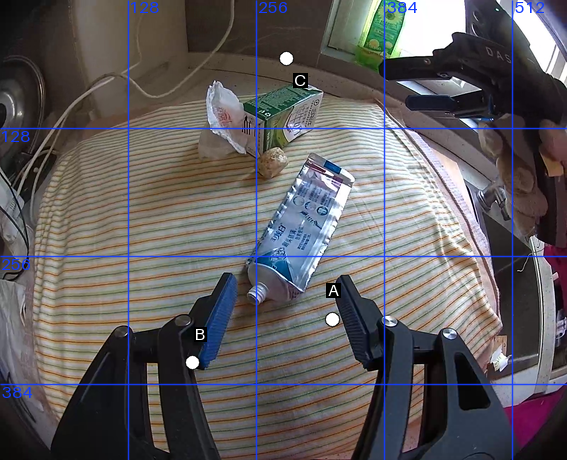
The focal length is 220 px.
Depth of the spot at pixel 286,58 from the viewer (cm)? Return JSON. {"estimate_cm": 37.2}
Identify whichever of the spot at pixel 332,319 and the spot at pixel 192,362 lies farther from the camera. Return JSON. {"estimate": "spot at pixel 332,319"}
